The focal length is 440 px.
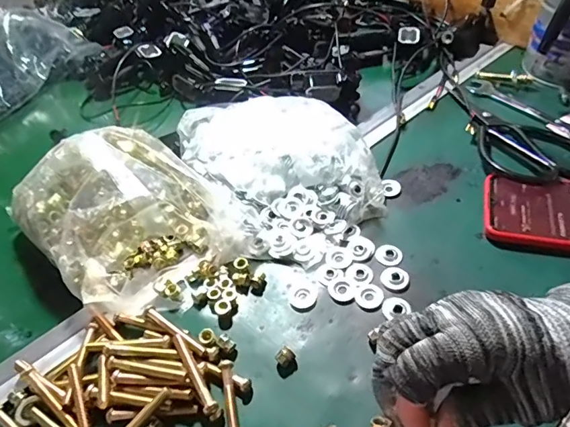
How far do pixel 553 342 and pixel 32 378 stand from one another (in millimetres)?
331

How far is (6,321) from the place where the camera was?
2.136ft

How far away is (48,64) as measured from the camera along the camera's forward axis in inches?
26.23

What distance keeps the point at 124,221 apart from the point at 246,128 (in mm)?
155

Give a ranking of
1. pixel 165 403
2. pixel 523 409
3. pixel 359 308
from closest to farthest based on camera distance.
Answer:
pixel 523 409, pixel 165 403, pixel 359 308

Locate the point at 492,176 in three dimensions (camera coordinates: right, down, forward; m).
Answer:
(0.194, -0.034, 0.415)

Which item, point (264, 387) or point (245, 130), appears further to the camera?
point (245, 130)

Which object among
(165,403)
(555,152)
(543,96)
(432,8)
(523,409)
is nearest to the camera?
(523,409)

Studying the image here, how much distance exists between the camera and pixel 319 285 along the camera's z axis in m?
0.366

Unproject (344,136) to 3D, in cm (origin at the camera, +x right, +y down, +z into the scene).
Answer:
(5.7, -7.3, 42.1)

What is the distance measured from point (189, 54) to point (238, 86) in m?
0.101

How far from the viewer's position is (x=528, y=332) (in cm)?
19.7

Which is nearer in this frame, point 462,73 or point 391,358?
point 391,358

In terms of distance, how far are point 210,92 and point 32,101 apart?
0.307 meters

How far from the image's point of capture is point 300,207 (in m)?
0.418

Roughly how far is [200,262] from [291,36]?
40.5 centimetres

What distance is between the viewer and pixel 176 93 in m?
0.613

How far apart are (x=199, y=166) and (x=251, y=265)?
0.385ft

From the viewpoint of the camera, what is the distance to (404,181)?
44.1cm

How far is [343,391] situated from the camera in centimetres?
30.9

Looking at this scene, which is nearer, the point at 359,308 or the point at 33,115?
the point at 359,308

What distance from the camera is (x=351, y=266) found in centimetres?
37.4

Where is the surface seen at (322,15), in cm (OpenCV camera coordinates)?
(5.6, -29.1, 65.2)
